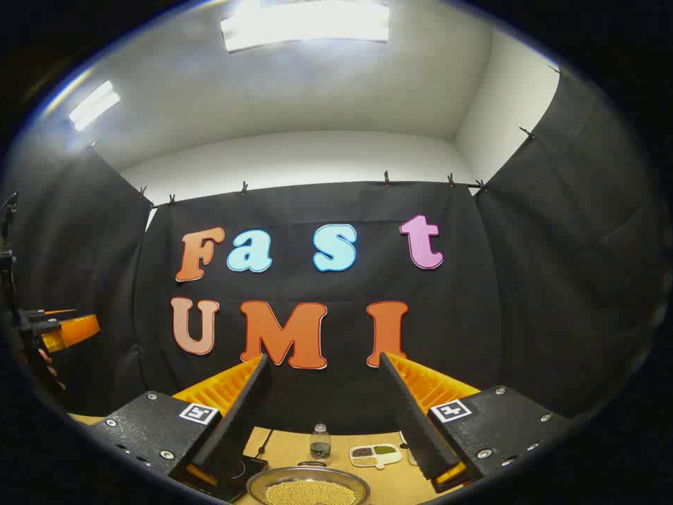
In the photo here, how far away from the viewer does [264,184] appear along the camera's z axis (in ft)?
7.097

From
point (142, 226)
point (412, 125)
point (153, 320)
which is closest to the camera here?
point (153, 320)

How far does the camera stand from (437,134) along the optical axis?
2869 mm

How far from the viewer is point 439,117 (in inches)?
99.06

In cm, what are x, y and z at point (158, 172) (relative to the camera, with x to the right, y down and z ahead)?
(-239.4, -126.2, 214.8)

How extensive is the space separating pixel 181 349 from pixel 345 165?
249.4cm

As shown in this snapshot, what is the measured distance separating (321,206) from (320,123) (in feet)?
7.066

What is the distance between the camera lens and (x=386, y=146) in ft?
8.794

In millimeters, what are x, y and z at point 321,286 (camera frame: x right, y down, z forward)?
(-63, 163, 935)

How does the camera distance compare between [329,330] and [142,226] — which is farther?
[142,226]

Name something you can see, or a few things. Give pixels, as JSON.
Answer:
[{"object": "pot", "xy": [307, 489]}, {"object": "small clear bottle", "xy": [320, 442]}, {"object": "divided snack dish", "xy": [376, 454]}]

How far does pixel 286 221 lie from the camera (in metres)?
1.111

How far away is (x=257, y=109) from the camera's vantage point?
2.053m

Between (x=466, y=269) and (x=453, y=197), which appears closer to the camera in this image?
(x=466, y=269)

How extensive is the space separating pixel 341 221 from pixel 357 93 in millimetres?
2300

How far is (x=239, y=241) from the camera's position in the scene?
103.6 centimetres

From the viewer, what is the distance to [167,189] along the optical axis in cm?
202.2

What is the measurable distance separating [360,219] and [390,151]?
2088 mm
